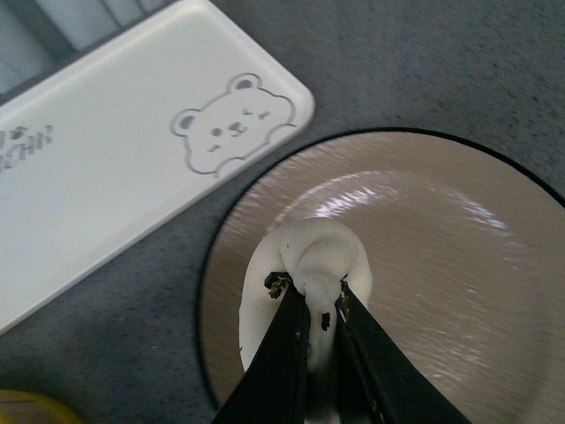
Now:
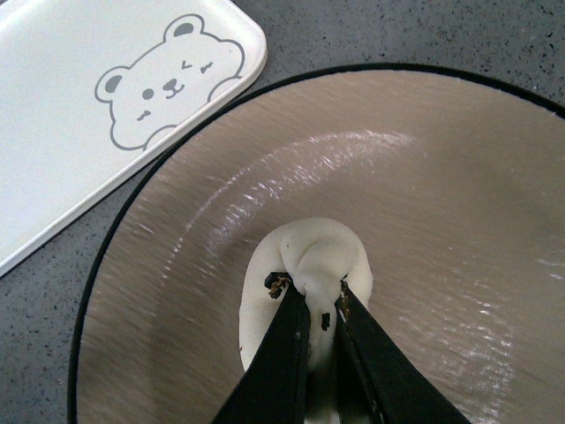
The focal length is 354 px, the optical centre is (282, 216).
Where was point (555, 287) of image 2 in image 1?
[514, 275]
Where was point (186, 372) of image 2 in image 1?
hidden
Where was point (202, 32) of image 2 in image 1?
[259, 88]
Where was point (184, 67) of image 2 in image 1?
[245, 114]
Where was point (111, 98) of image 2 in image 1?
[186, 133]
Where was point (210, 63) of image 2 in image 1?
[267, 112]
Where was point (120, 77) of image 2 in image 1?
[192, 117]
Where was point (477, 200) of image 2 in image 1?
[466, 220]
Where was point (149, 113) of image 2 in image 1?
[218, 147]
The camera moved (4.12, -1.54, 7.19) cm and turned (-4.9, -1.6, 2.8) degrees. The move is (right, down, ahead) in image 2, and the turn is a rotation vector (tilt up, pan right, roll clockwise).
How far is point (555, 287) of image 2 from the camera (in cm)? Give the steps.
In image 1: (514, 275)
Lens distortion: small
Without the rotation = (514, 275) rotated by (4.9, 1.6, -2.8) degrees = (528, 233)
Disparity in y = 233 - 287 = -54 px
Pixels from centre = 233 - 216 = 17 px
Depth = (focal length · move down - pixels from centre · move ahead) / disparity = (354 · (-1.54) - 17 · 7.19) / (-54) = (-545.16 - 122.23) / (-54) = -667.39 / (-54) = 12.4 cm
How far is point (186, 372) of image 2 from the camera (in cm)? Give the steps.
In image 1: hidden, so can't triangulate
Depth by eye ≈ 14.7 cm
